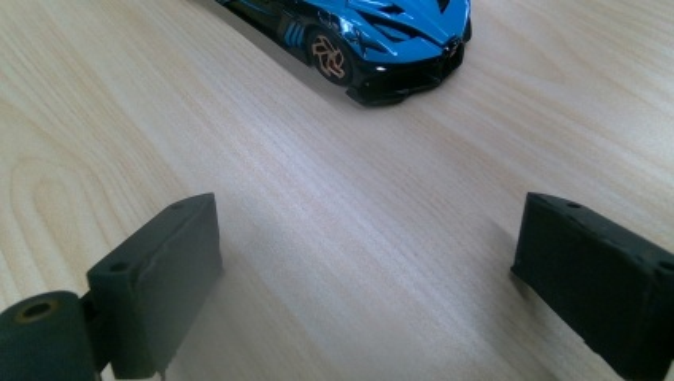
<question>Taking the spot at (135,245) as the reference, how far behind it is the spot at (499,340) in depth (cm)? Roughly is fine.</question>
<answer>3</answer>
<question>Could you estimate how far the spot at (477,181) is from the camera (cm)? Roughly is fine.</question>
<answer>11</answer>
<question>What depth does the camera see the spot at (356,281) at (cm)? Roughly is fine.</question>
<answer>10</answer>
